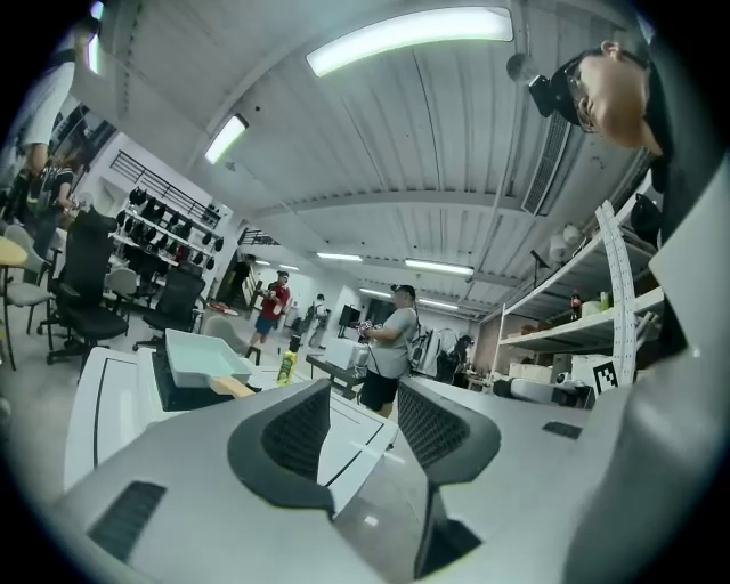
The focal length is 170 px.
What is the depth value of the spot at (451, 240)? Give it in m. 2.678 m
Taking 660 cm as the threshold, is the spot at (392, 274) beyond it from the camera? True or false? false
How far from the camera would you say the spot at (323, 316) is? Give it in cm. 470.6 cm
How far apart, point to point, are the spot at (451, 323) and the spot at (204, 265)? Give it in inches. 230.6 in
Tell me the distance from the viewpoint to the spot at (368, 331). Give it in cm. 156.9 cm
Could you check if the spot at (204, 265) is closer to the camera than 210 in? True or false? true
